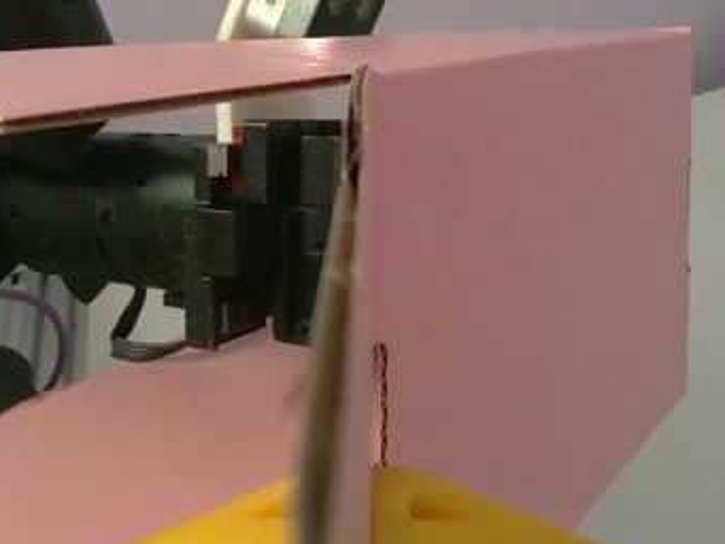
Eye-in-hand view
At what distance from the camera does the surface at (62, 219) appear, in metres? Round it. Roughly 0.29 metres.
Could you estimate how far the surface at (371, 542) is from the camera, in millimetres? Maybe 75 millimetres.
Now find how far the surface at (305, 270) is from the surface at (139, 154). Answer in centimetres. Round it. Estimated: 7 centimetres.
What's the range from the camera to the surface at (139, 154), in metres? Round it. Estimated at 0.27 metres.
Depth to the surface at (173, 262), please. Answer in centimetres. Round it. Close to 27 centimetres.
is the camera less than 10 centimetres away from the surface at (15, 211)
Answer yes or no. No
